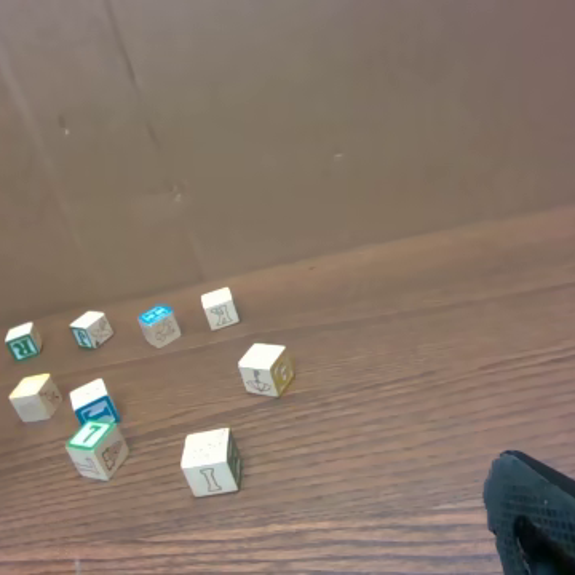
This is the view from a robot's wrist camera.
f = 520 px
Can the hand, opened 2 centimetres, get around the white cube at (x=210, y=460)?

no

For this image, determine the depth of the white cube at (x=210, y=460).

0.326 metres

